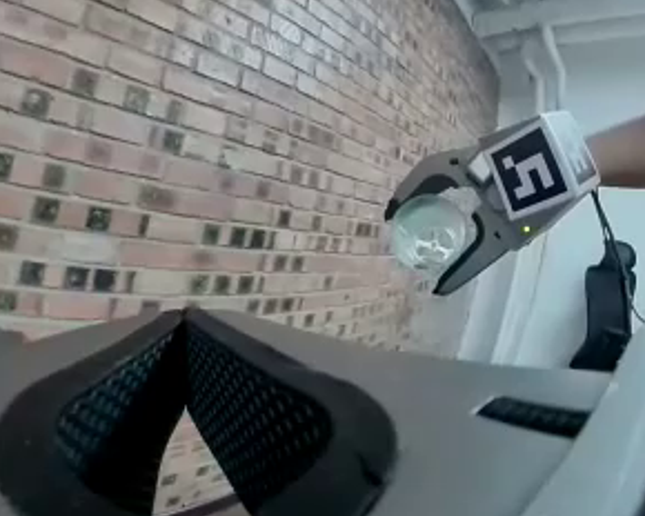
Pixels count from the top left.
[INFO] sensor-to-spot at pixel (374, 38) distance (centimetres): 105
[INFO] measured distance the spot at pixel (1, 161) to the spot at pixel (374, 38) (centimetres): 118
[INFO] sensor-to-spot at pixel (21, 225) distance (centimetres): 41
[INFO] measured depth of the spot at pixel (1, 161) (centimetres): 35
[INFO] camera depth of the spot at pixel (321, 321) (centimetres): 118
